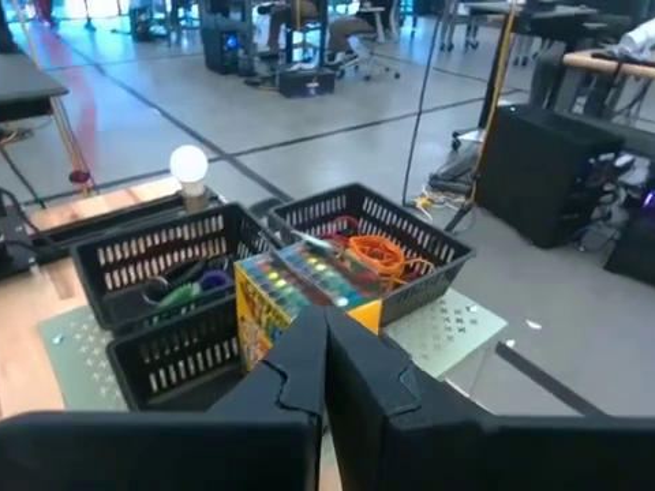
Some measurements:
Input: From the camera's viewpoint, is point column 337, row 62 closer in than point column 575, row 213? Return a boolean.
Output: false
Input: What distance is point column 629, row 232 from the camera at?
Output: roughly 216 centimetres
Input: What's the z-distance of point column 440, row 195 from the camera?
Output: roughly 278 centimetres
Input: please estimate depth for point column 483, row 172
Output: roughly 255 centimetres
Input: Depth of point column 366, row 104 minus depth of point column 250, row 123?
Output: roughly 65 centimetres
Input: How far is point column 483, row 172 located from point column 629, row 232?
Output: roughly 74 centimetres
Input: Calculate the distance from point column 366, row 104 to point column 250, row 123.
Output: roughly 125 centimetres
